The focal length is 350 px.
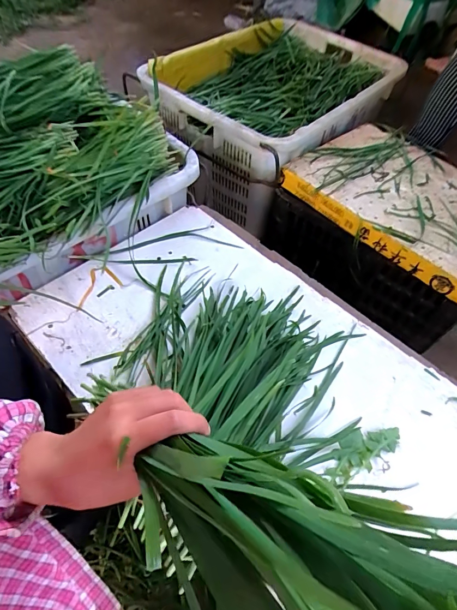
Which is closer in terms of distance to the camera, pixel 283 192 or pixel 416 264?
pixel 416 264

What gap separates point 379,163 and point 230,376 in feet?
2.070

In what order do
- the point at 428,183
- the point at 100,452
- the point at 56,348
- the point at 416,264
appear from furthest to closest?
the point at 428,183
the point at 416,264
the point at 56,348
the point at 100,452

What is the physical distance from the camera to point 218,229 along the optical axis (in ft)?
2.163

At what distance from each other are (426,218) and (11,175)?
74.3 cm

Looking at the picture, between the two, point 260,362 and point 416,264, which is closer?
point 260,362

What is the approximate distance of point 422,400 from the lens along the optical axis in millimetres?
489

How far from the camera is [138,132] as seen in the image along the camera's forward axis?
59.3 cm

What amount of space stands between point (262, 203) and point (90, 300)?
0.502 meters

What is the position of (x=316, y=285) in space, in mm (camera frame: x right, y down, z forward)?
(149, -34, 602)

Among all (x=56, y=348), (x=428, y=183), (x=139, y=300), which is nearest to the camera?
(x=56, y=348)

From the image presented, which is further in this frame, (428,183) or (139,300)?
(428,183)

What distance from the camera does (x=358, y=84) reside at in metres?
0.975

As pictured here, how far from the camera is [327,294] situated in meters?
0.594

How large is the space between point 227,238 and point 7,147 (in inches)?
15.16

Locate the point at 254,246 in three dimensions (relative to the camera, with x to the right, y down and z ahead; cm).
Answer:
(4.8, -10.6, 64.6)

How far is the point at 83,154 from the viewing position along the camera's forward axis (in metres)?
0.581

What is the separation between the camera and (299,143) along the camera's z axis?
2.493 feet

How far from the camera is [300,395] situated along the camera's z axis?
1.566 ft

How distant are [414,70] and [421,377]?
197.0cm

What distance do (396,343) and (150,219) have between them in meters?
0.475

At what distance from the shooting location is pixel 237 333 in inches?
19.65

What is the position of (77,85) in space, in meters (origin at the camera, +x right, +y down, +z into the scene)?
(-0.274, -0.399, 0.645)
